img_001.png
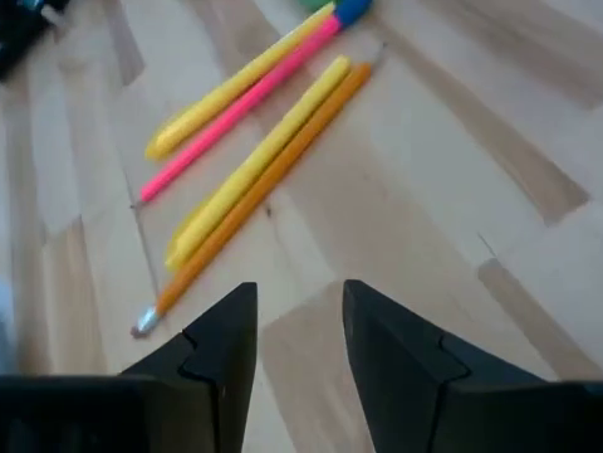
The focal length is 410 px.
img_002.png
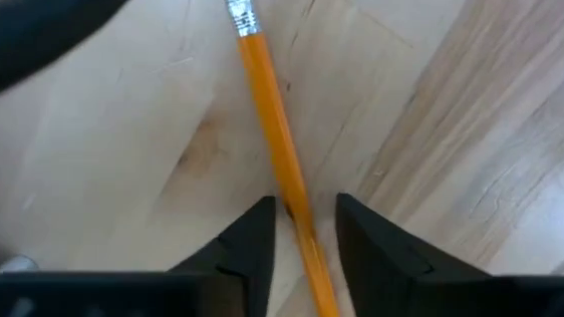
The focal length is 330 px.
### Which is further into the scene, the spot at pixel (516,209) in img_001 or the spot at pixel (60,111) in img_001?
the spot at pixel (60,111) in img_001

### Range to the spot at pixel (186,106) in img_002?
9.9 cm

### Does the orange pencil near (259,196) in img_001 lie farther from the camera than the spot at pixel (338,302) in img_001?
yes

